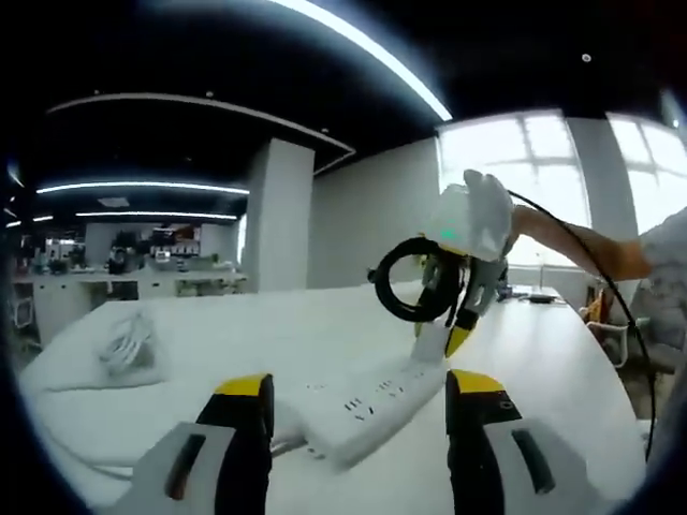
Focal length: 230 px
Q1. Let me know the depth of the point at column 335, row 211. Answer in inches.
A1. 135.3 in

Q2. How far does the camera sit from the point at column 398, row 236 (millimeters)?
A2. 2753 mm

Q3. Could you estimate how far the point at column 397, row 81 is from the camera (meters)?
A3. 1.790 m

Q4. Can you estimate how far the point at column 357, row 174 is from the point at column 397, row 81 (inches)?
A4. 61.4 in

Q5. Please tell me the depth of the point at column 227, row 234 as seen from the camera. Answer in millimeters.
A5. 4246 mm

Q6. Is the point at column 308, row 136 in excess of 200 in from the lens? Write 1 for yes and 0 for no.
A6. 0

